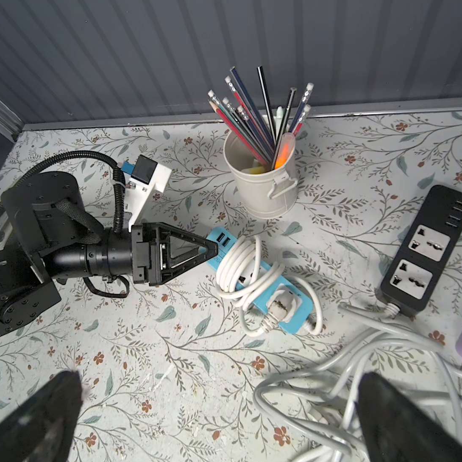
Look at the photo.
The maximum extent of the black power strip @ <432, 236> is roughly sixteen centimetres.
